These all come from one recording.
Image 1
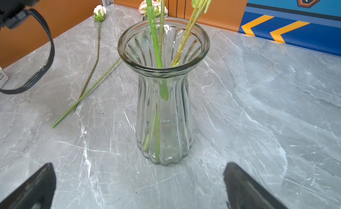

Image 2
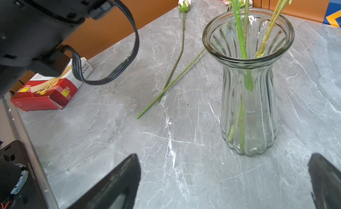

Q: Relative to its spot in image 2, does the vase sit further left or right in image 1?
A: Left.
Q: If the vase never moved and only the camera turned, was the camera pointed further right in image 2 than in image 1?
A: No.
